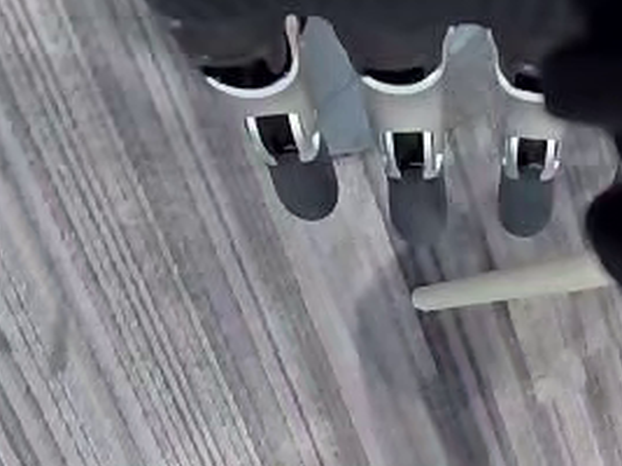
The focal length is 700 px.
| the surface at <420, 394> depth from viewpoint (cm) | 65.1 |
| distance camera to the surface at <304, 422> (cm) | 61.2 |
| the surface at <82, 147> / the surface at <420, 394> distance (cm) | 34.4 |
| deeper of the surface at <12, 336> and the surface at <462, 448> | surface at <462, 448> |
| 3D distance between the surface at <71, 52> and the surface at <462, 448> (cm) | 46.6 |
